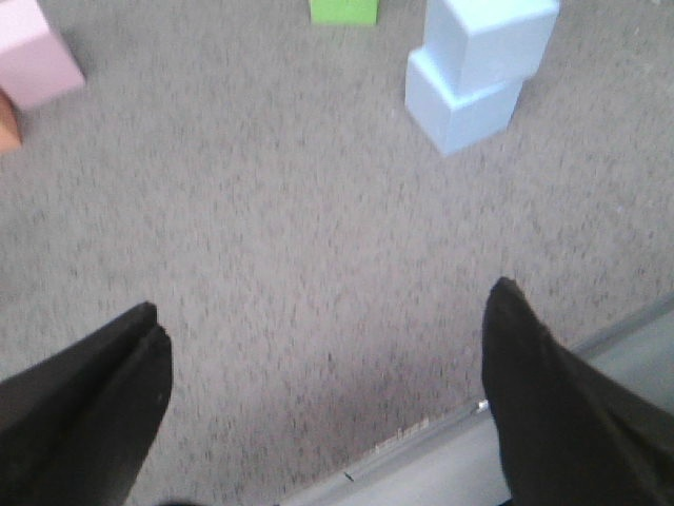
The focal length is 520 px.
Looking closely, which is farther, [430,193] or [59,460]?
[430,193]

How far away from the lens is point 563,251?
0.363m

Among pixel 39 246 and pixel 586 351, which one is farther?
pixel 39 246

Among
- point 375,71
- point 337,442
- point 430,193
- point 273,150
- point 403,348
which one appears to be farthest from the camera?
point 375,71

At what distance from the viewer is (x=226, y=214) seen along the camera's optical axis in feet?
1.293

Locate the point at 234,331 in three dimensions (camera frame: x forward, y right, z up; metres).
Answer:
(0.352, -0.071, -0.069)

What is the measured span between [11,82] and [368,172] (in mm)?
305

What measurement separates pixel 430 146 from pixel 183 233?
202mm

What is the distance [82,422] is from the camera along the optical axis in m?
0.074

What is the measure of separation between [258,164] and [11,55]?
0.699 feet

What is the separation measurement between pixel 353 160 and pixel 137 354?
332mm

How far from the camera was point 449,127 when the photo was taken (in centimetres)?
37.2

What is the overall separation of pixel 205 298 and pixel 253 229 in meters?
0.062

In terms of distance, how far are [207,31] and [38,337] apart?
0.303 meters

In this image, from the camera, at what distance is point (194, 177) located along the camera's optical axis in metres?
0.412

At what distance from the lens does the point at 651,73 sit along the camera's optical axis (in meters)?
0.430

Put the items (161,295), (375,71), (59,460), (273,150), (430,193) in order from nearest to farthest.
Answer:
(59,460) → (161,295) → (430,193) → (273,150) → (375,71)

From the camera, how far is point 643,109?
414 millimetres

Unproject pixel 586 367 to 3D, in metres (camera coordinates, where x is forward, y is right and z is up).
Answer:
(0.082, 0.039, -0.022)

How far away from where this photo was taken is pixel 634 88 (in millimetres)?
424

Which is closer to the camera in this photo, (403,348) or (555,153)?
(403,348)

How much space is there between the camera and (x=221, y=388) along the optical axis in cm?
33.5

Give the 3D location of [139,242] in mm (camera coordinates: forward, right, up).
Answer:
(387, -148, -10)
